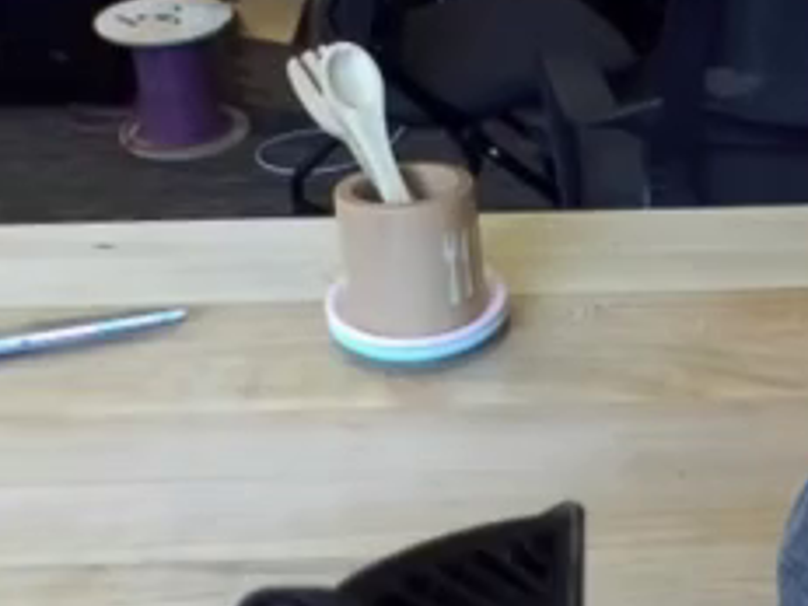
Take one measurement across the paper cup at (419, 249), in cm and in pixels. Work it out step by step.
Actual size ≈ 5.7 cm
Opposite edges: (345, 259), (480, 242)
Size in pixels = √((480 - 345)² + (259 - 242)²) = 136 px
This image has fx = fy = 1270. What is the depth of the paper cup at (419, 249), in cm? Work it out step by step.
Depth = focal length · actual size / size in pixels = 1270 · 5.7 / 136 = 53.2 cm
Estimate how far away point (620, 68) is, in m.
2.050
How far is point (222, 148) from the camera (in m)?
3.182
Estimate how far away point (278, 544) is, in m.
0.457
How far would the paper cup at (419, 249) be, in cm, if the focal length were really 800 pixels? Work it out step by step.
Depth = focal length · actual size / size in pixels = 800 · 5.7 / 136 = 33.5 cm
